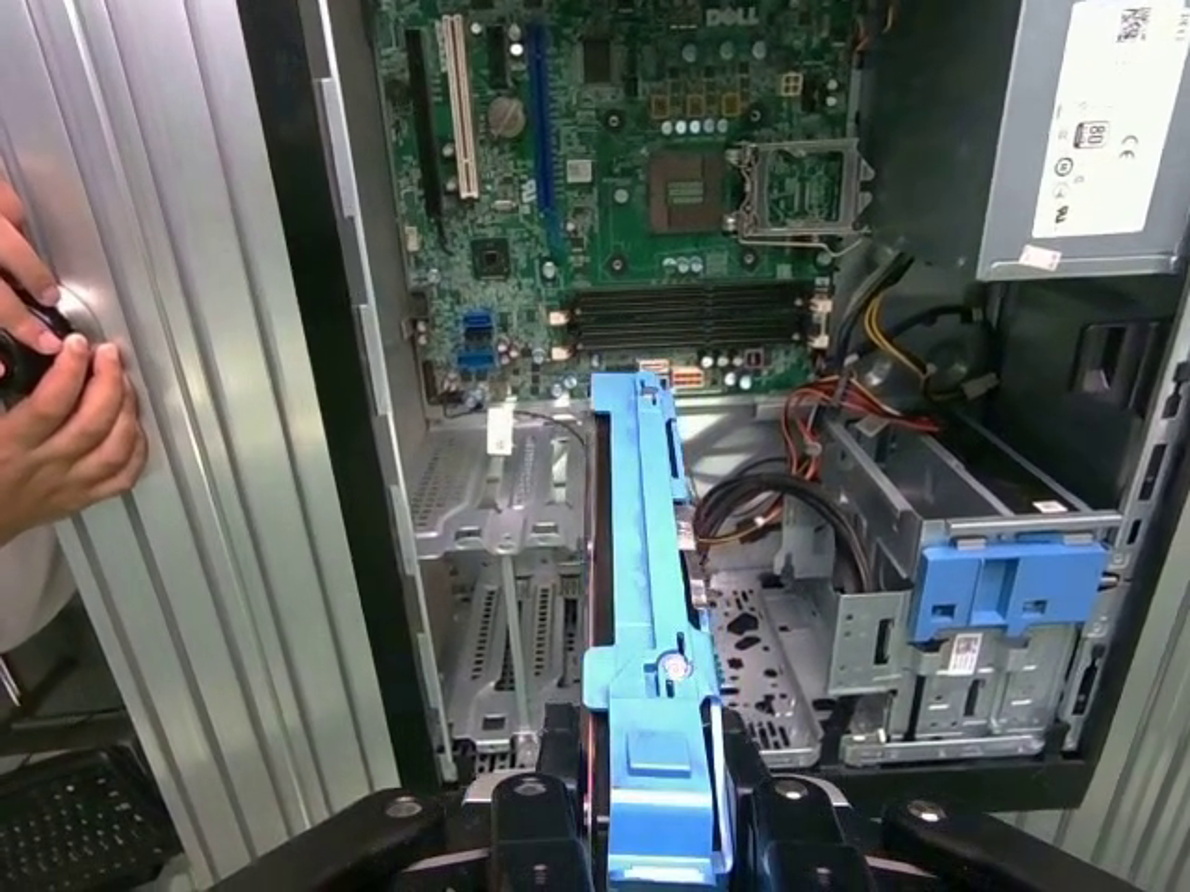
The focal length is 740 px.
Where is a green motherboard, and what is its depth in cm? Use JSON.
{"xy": [625, 177], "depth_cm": 40.2}
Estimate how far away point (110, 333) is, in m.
0.450
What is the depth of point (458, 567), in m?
0.515
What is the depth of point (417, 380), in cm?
44.7
